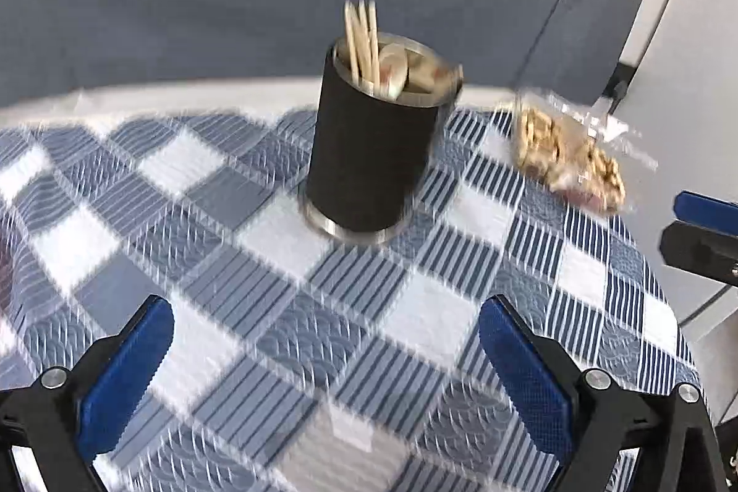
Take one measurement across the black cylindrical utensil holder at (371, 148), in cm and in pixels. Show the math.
Physical size ≈ 9.2 cm
Opposite edges: (315, 130), (426, 163)
Size in pixels = √((426 - 315)² + (163 - 130)²) = 116 px
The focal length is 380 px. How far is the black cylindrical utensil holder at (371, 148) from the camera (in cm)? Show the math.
Depth = focal length · physical size / size in pixels = 380 · 9.2 / 116 = 30.1 cm
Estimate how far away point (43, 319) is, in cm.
25.2
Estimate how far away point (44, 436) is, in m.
0.046
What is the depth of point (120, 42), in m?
0.418
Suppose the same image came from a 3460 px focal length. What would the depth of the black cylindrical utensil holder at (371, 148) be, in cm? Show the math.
Depth = focal length · physical size / size in pixels = 3460 · 9.2 / 116 = 274.4 cm
